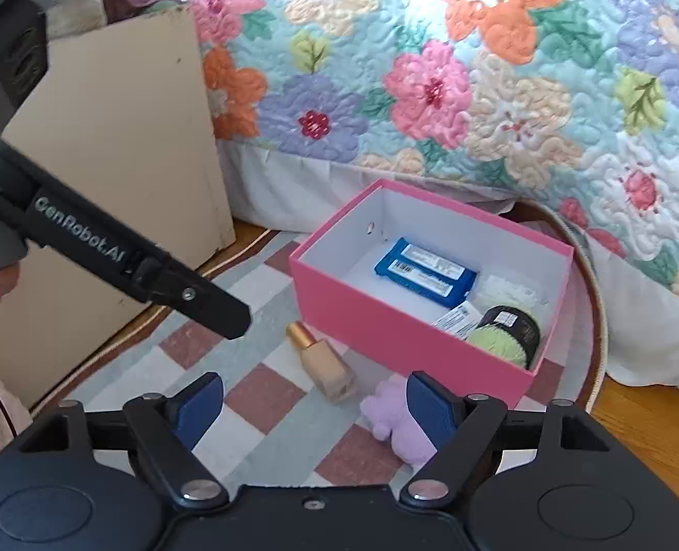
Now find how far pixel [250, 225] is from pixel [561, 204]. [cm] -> approximately 49.7cm
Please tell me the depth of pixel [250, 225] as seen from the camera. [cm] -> approximately 66.3cm
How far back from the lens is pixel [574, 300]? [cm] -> approximately 42.6cm
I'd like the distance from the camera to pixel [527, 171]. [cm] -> approximately 41.8cm
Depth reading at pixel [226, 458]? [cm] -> approximately 34.8cm
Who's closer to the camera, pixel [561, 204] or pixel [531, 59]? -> pixel [531, 59]
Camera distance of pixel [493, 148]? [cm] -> approximately 43.1cm
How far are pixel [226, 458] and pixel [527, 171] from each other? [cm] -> approximately 47.0cm
